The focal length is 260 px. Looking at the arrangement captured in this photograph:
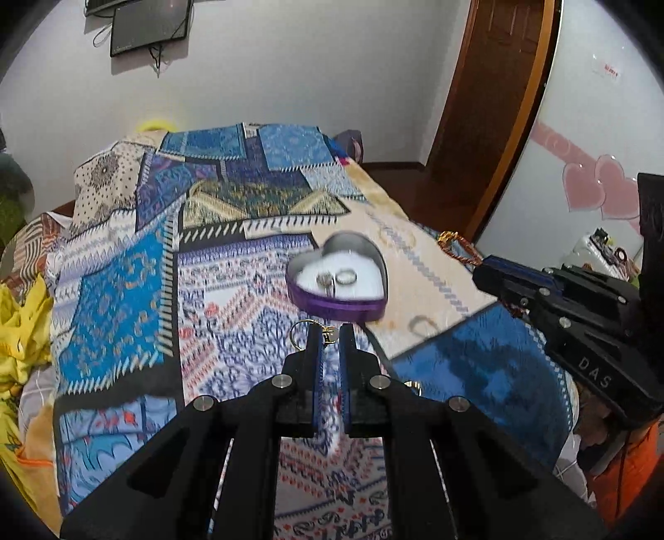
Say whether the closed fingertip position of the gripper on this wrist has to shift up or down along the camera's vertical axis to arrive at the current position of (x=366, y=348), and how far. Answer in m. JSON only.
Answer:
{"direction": "down", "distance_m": 0.035}

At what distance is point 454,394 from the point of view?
177 mm

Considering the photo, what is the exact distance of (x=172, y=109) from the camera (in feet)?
3.027

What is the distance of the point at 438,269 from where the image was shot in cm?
29.0

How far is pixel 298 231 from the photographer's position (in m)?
0.320

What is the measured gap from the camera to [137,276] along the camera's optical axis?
217 mm

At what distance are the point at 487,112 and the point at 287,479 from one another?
6.906 ft

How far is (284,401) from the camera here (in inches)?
2.84

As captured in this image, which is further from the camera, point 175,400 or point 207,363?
point 207,363

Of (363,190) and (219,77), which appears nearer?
(363,190)

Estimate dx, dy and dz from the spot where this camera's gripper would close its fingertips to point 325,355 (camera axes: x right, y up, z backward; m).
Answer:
(-0.006, -0.039, -0.077)

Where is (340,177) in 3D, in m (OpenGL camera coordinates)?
(0.021, 0.242, -0.653)

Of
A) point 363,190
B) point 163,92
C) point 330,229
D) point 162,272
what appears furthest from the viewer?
point 163,92

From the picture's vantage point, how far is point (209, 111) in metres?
1.048

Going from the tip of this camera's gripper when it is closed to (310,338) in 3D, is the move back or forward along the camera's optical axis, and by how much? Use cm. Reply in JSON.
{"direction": "back", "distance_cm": 2.4}

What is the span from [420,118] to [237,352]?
217.8 cm

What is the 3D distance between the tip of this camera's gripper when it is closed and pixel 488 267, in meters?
0.099

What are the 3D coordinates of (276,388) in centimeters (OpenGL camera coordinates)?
(-1.8, -3.9, -7.4)

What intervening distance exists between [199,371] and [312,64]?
1549 mm

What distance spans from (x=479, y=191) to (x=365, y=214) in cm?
174.8

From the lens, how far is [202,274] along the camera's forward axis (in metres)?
0.250

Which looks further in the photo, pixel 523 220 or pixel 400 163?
pixel 400 163

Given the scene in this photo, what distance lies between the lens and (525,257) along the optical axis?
955mm

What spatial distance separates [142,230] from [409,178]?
2.017 m

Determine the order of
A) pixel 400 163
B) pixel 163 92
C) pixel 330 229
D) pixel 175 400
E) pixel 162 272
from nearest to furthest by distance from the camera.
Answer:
pixel 175 400
pixel 162 272
pixel 330 229
pixel 163 92
pixel 400 163

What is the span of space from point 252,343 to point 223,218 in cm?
17.2

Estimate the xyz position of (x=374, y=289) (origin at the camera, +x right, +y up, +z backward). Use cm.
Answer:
(3.8, -2.0, -22.9)
